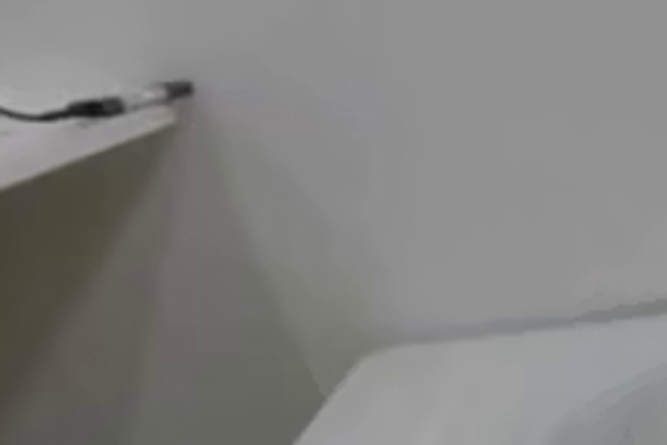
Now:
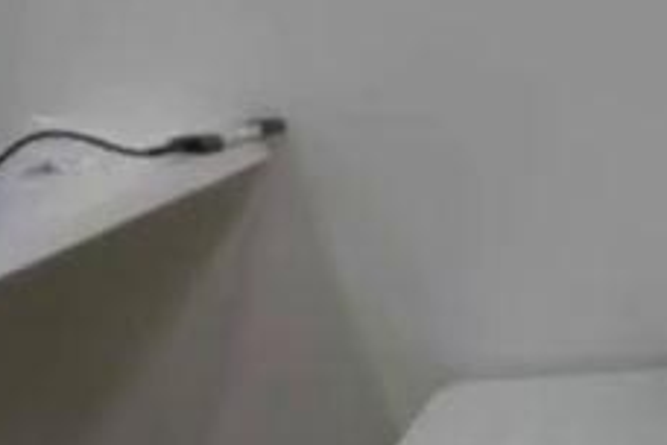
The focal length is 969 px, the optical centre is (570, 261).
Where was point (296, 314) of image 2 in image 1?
[215, 285]
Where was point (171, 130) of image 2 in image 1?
[69, 95]
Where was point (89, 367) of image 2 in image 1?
[0, 351]
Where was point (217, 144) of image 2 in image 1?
[119, 108]
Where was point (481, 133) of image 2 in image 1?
[395, 88]
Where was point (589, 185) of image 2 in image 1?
[509, 139]
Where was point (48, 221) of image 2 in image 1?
out of view
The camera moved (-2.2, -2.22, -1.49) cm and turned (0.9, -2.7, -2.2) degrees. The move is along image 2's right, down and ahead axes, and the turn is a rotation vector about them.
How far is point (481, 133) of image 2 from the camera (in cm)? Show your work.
Same point in image 1: (395, 88)
Lens distortion: small
Corrected for the turn = (395, 88) rotated by (-0.9, 2.7, 2.2) degrees = (449, 99)
Parallax in y = 99 - 133 = -34 px
Pixels from centre = 99 - 261 = -162 px
Depth = (focal length * move down - pixels from centre * move ahead) / parallax = (969 * (-2.22) - (-162) * (-1.49)) / (-34) = (-2151.18 - 241.38) / (-34) = -2392.56 / (-34) = 70.4 cm
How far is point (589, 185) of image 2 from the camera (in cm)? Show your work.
Same point in image 1: (509, 139)
Lens distortion: small
Corrected for the turn = (509, 139) rotated by (-0.9, 2.7, 2.2) degrees = (559, 153)
Parallax in y = 153 - 185 = -32 px
Pixels from centre = 153 - 261 = -108 px
Depth = (focal length * move down - pixels from centre * move ahead) / parallax = (969 * (-2.22) - (-108) * (-1.49)) / (-32) = (-2151.18 - 160.92) / (-32) = -2312.1 / (-32) = 72.3 cm
